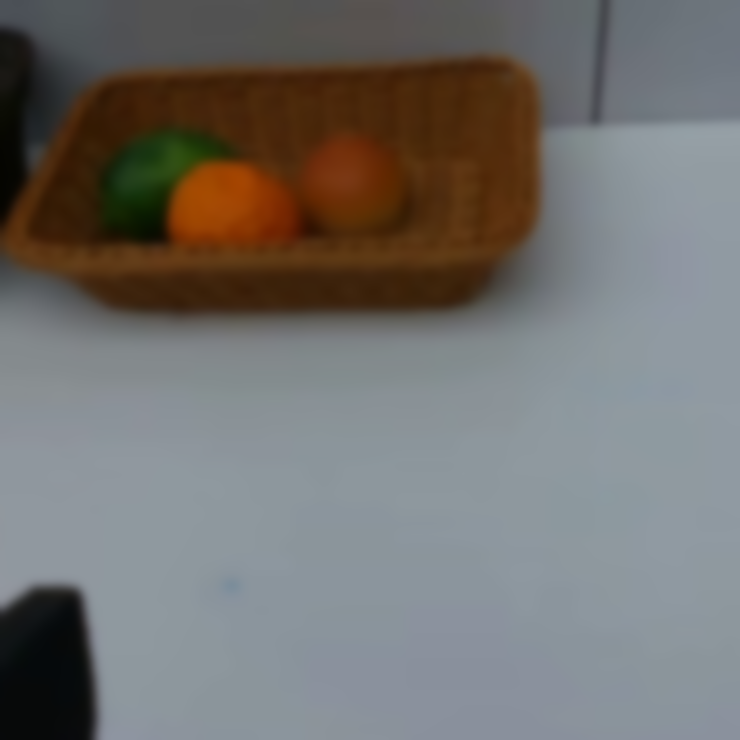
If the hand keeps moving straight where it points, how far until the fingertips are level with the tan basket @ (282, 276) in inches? Approx. 15.7 inches.
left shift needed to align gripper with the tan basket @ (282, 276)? Yes.
